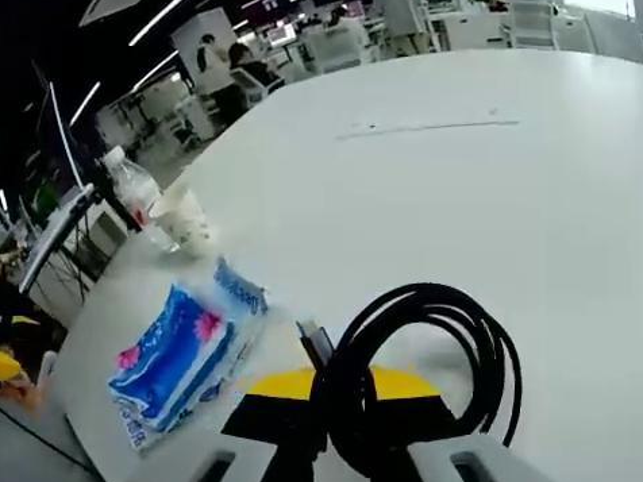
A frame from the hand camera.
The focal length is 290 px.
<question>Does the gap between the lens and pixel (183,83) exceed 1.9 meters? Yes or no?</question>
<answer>yes</answer>
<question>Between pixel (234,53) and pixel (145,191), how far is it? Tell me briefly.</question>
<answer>Best guess: 2.53 meters.</answer>
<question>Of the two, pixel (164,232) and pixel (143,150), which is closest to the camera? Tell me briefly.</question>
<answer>Pretty sure it's pixel (164,232).</answer>
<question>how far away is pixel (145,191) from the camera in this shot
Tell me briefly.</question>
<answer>Somewhere near 0.33 meters.</answer>
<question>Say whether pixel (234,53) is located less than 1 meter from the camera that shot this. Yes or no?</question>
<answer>no</answer>
